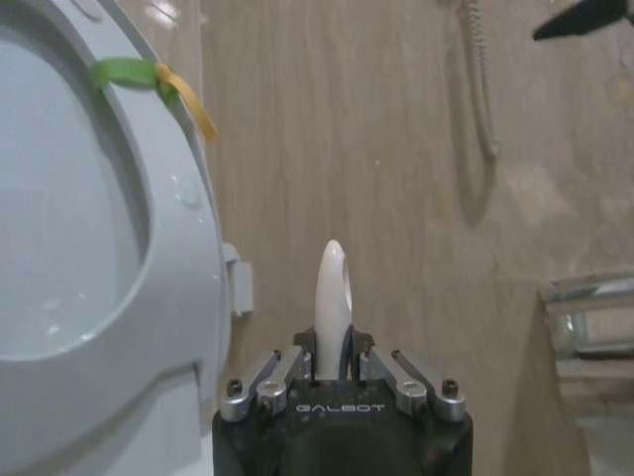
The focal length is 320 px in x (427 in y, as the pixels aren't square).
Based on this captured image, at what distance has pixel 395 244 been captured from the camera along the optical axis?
605 mm

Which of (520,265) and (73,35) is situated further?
(520,265)

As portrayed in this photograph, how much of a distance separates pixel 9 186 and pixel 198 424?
0.884 ft

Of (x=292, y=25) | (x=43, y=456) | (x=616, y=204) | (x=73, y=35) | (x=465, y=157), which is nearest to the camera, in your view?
(x=43, y=456)

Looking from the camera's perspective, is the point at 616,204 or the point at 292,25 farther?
the point at 292,25

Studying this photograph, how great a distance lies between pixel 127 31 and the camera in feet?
1.468

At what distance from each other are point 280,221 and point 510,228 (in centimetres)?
46.6

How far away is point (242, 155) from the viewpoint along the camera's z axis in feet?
2.710

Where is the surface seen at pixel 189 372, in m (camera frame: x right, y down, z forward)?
(-0.155, 0.119, 0.381)

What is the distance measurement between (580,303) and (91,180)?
58.7 centimetres

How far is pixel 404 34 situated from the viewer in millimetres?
611

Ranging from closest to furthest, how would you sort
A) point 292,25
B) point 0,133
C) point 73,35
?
point 0,133, point 73,35, point 292,25

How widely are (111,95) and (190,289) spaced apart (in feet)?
0.644

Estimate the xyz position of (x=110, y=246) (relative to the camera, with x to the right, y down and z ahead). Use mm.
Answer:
(-237, 5, 361)

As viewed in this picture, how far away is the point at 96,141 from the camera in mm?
386

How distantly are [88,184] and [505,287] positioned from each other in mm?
591

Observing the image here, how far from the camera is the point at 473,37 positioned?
0.531 metres

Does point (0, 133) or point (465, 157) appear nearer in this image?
point (0, 133)

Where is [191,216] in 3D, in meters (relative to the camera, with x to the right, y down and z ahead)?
(-0.157, -0.022, 0.394)

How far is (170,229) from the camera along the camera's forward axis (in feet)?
1.211

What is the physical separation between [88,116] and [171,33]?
0.553 m

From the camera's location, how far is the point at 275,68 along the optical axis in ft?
2.551

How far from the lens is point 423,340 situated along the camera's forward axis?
574mm
